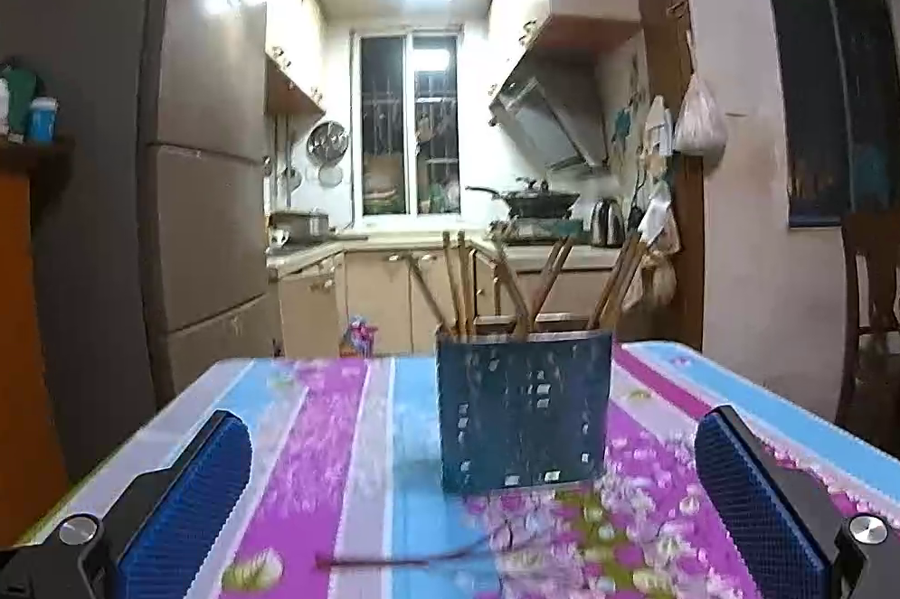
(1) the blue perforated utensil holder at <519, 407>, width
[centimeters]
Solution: 13.9
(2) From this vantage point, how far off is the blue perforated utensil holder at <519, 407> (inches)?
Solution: 17.1
